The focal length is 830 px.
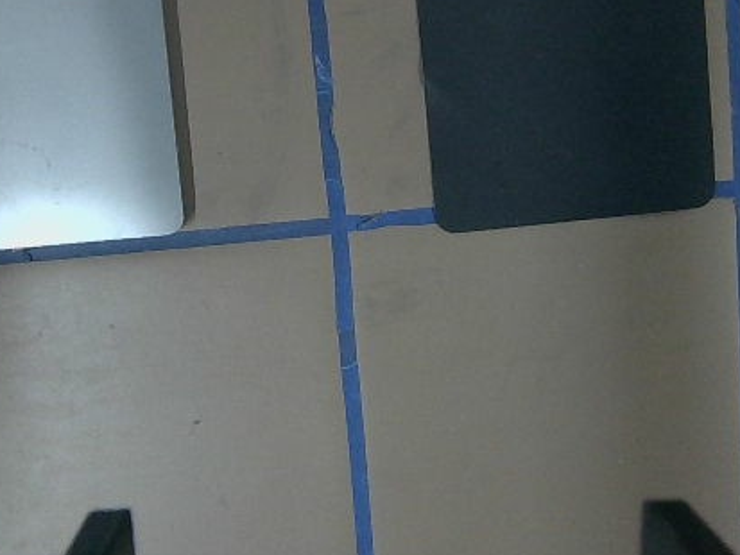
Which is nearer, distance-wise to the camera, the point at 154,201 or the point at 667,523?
the point at 667,523

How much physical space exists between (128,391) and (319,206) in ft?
0.519

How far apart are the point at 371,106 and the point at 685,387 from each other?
0.253 m

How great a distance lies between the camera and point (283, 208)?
1.581ft

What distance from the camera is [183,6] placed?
45.8 centimetres

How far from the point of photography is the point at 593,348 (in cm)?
51.0

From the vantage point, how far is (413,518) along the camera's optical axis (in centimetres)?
52.0

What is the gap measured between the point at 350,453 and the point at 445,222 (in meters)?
0.150

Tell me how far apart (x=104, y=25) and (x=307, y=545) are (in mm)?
330

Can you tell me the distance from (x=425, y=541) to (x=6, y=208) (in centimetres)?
31.9

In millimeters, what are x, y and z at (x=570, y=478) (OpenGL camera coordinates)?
(121, -122, -523)

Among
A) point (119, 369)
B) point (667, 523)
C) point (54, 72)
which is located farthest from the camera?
point (119, 369)

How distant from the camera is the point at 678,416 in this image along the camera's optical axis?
0.522m

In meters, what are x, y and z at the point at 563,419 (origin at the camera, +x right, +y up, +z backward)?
(0.116, -0.085, -0.517)

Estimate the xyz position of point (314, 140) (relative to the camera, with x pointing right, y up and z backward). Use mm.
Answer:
(-32, 79, -476)

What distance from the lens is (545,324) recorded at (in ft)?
1.659

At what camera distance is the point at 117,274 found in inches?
18.94

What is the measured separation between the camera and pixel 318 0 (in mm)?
463

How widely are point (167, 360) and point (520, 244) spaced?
0.720ft

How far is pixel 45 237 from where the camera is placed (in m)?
0.470

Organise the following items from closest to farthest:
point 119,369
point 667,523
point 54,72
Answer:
point 667,523 < point 54,72 < point 119,369

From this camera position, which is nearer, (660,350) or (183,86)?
(183,86)

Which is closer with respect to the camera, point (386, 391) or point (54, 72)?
point (54, 72)
